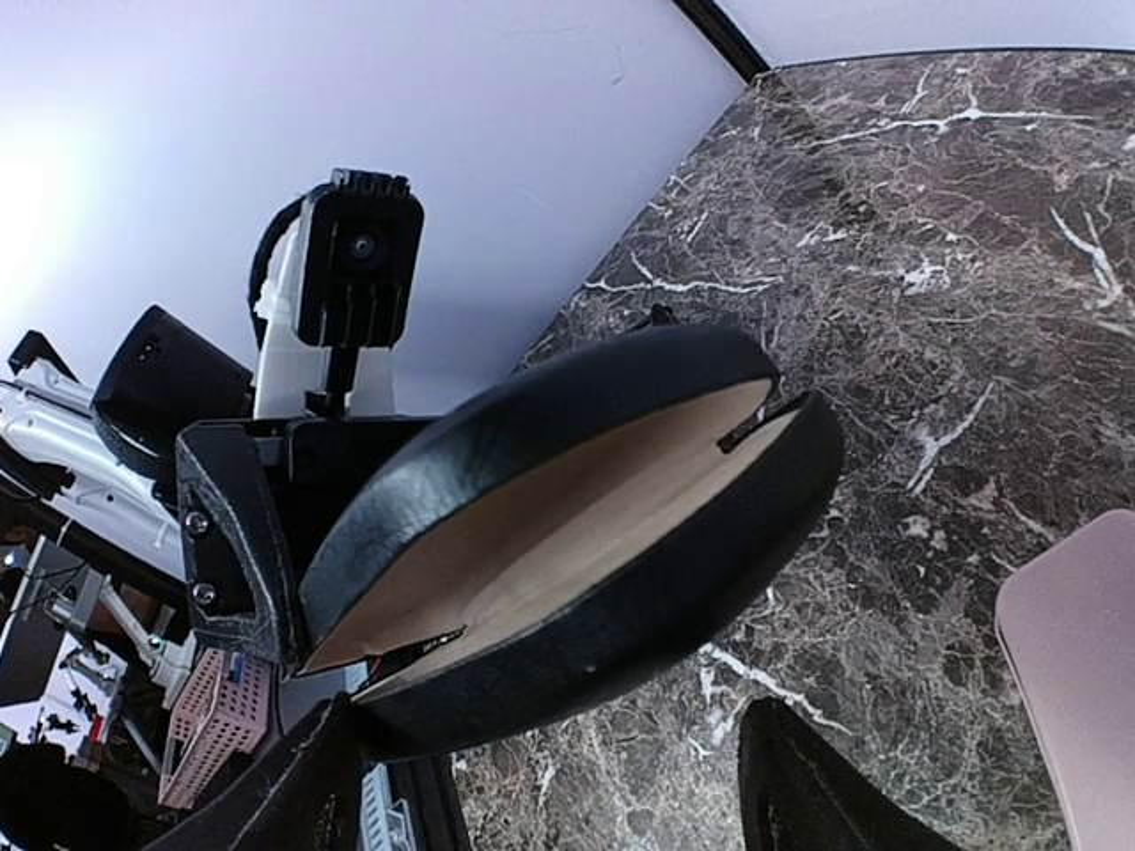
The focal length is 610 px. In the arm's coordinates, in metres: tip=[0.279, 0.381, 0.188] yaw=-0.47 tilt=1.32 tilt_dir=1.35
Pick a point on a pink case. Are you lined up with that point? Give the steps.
Pink case: at (1066, 607)
Where the gripper would land if lowered vertically: (885, 791)
Gap right in the picture ≈ 0.092 m
Gap up in the picture ≈ 0.033 m
Picture right, in the arm's axes = (cos(yaw), sin(yaw)) = (cos(-0.47), sin(-0.47)) = (0.892, -0.453)
Picture up, in the arm's axes = (-sin(yaw), cos(yaw)) = (0.453, 0.892)
Move = gap right × picture right + gap up × picture up = 0.092 × (0.892, -0.453) + 0.033 × (0.453, 0.892) = (0.097, -0.012) m
Goal = tip + move = (0.279, 0.381) + (0.097, -0.012) = (0.376, 0.369) m
Length of the move = √(0.097² + (-0.012)²) = 0.098 m
Lined up (within 0.02 m)? 0.098 ≥ 0.02, so no
